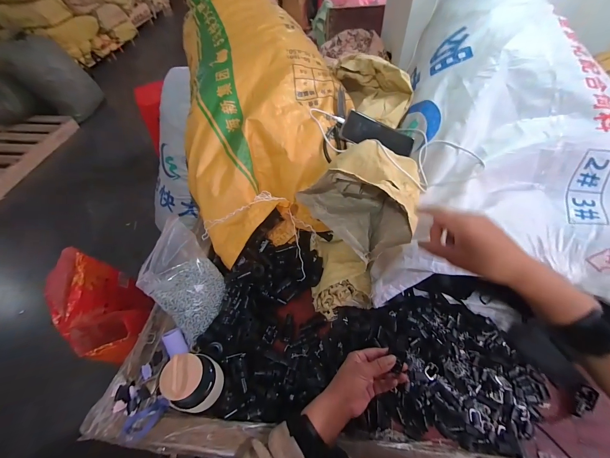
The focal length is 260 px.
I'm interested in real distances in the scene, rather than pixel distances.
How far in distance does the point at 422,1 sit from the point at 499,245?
0.938m

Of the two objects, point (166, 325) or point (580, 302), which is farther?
point (166, 325)

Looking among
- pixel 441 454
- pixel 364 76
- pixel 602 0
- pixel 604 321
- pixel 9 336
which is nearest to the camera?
pixel 604 321

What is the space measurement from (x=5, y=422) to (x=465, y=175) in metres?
1.832

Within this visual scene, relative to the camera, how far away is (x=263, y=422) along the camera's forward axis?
427mm

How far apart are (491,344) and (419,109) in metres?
0.507

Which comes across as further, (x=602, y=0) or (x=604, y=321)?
(x=602, y=0)

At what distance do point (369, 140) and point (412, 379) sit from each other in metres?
0.428

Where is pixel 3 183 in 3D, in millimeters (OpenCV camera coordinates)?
(-2167, -329, 1871)

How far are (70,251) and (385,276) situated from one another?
0.793 metres

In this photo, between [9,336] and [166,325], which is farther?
[9,336]

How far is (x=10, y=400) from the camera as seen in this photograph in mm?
1055

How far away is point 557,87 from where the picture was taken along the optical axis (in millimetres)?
498

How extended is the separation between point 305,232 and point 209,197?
0.232 metres

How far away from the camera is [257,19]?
67.8cm

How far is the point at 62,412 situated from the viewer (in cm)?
117.9

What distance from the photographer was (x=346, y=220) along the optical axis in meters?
0.540

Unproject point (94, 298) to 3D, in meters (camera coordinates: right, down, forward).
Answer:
(-0.570, 0.187, 0.704)

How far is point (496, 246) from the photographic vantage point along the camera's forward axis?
280mm

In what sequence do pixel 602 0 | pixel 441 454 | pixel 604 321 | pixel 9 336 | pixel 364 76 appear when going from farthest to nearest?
pixel 9 336 → pixel 602 0 → pixel 364 76 → pixel 441 454 → pixel 604 321

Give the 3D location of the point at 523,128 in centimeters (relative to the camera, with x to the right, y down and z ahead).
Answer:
(41.9, -19.2, 49.8)

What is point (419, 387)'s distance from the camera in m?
0.437

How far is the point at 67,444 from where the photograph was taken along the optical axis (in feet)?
3.937
